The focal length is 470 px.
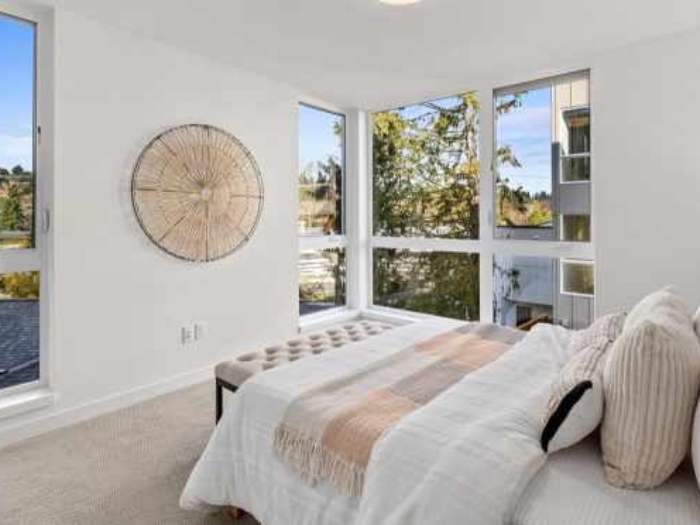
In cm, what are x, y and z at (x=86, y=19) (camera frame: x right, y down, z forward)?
(-155, -144, 282)

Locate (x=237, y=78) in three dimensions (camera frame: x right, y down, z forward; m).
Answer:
(-0.87, -1.44, 3.68)

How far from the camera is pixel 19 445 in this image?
255cm

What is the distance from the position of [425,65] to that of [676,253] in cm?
219

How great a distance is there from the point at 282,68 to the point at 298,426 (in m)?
2.96

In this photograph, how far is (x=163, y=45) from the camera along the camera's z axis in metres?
3.20

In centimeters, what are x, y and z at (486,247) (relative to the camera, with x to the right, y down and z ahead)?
(121, -13, 414)

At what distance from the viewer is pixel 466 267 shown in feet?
14.3

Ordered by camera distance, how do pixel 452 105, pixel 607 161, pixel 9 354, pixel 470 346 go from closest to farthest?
pixel 470 346 < pixel 9 354 < pixel 607 161 < pixel 452 105

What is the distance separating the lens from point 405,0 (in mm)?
2448

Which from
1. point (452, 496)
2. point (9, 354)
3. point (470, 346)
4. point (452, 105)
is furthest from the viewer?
point (452, 105)

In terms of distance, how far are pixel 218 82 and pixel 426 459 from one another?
3.20 metres

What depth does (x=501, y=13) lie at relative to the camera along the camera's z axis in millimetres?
2670

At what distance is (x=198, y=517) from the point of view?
6.17 ft

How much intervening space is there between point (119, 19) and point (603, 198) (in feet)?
11.0

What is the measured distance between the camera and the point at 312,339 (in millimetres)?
2671

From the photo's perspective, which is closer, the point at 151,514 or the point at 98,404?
the point at 151,514

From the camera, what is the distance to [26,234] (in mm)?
2726

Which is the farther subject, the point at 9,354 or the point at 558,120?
the point at 558,120

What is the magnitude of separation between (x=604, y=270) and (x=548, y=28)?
5.47 ft

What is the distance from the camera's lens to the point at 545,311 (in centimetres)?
384

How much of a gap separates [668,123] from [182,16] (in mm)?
3127

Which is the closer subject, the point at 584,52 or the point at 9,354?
the point at 9,354
